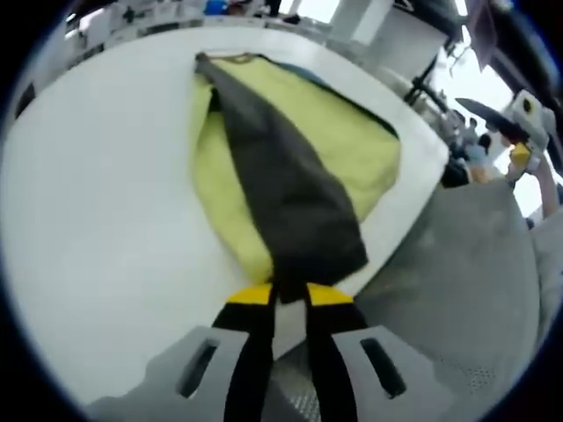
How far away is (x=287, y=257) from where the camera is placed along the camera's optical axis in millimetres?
120

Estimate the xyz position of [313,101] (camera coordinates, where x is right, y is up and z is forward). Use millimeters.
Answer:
(42, 168, 267)

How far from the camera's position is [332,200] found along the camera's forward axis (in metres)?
0.145

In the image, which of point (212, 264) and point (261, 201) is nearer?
point (212, 264)

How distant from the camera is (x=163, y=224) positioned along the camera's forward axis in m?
0.120

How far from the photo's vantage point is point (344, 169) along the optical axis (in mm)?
195

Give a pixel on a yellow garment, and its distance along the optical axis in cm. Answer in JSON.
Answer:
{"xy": [352, 149], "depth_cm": 21.6}

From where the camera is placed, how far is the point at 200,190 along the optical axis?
0.459 ft

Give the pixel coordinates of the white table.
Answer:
(97, 193)

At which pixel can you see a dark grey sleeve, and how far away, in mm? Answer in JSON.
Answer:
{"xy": [281, 185], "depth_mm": 148}

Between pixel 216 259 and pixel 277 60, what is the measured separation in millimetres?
486

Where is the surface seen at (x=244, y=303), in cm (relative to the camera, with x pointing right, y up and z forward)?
(-2.2, -5.1, 8.7)

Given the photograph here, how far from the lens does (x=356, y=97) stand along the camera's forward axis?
37.9 centimetres

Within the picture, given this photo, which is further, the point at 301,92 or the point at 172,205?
the point at 301,92

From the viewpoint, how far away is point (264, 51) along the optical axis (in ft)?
1.327

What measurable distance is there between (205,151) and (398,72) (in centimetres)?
511.6

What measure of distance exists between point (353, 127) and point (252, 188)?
18.2cm

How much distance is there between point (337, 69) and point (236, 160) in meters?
0.567

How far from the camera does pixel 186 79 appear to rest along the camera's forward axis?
8.97 inches

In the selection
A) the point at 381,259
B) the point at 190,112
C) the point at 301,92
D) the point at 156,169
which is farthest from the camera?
the point at 301,92
